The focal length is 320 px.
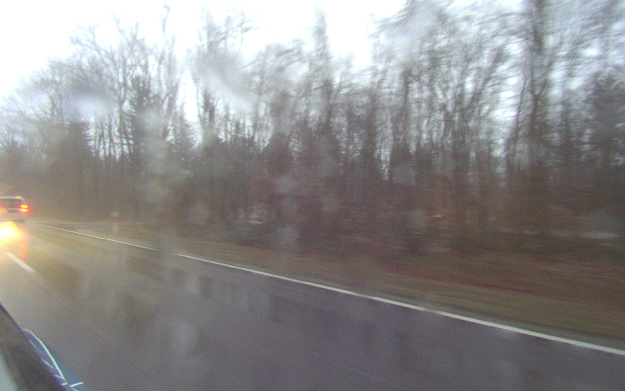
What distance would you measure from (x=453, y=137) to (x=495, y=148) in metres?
2.29

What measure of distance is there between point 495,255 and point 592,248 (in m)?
3.39

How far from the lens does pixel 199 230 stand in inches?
778

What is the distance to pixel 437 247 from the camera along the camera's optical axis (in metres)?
15.6

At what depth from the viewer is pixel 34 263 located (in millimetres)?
8000

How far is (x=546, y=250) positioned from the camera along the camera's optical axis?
13181 mm

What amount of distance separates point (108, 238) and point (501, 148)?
58.8 feet

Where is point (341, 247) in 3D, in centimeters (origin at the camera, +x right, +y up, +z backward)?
(161, -241, -1521)

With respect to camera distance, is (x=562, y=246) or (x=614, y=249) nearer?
(x=614, y=249)

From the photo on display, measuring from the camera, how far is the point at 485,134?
1381 cm

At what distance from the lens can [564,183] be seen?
12.8 metres

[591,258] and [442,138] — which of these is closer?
[442,138]

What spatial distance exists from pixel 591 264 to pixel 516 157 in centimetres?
486

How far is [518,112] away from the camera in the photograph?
1390 cm

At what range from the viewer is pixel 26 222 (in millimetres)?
20299

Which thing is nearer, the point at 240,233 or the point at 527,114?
the point at 527,114

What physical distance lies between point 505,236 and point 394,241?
5.64 m

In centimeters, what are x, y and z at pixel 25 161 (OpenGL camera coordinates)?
(-6750, 758, -7771)

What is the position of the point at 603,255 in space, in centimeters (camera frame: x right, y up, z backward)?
(1266, -255, -1392)

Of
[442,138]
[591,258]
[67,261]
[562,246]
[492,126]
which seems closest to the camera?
[67,261]

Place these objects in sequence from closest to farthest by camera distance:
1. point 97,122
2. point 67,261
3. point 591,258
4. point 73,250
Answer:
point 67,261
point 73,250
point 591,258
point 97,122

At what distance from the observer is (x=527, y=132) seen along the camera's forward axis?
45.0 ft

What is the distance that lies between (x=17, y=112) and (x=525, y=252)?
7193 centimetres
